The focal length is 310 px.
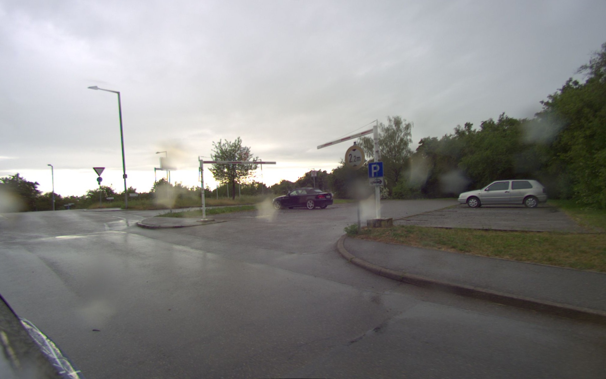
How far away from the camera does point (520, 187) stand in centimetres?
1554

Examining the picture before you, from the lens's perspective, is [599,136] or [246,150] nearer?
[599,136]

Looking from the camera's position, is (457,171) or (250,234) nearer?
(250,234)

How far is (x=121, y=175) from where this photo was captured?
22731 millimetres

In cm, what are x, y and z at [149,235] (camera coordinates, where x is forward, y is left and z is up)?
(1056, 500, -152)

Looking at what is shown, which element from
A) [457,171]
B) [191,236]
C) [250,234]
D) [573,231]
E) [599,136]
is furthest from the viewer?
[457,171]

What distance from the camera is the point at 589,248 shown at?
5275mm

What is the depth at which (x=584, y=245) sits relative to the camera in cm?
544

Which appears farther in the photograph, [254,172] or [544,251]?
[254,172]

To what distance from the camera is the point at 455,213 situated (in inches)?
487

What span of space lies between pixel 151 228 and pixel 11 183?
2591 inches

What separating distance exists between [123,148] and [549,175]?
31.0m

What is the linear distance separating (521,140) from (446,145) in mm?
14279

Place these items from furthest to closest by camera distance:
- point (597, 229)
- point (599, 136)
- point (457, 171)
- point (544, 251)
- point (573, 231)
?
point (457, 171) → point (599, 136) → point (597, 229) → point (573, 231) → point (544, 251)

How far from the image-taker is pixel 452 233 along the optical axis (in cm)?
704

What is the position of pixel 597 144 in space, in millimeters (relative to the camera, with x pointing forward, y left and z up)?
(12516, -11875, 1690)

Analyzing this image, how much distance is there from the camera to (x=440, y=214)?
40.5ft

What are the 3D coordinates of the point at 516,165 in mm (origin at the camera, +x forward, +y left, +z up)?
(24488, -16938, 1765)

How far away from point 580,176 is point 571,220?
809 cm

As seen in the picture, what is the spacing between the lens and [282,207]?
21229mm

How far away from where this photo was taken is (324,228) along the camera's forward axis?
9141 millimetres

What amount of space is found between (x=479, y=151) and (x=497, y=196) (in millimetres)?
9419

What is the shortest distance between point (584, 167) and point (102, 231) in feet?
70.0
